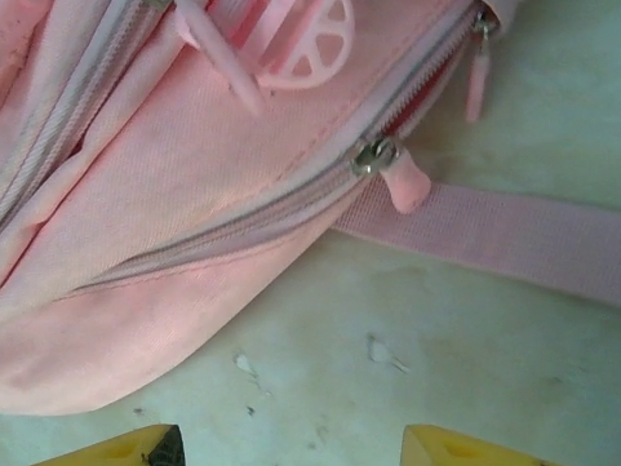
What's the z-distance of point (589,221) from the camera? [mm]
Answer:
around 155mm
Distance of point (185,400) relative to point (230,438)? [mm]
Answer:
around 24mm
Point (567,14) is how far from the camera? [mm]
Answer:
around 173mm
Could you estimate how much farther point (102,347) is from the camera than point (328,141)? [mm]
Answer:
around 28mm
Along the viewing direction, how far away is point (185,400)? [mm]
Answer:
around 191mm
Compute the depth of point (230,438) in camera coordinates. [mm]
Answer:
around 180mm
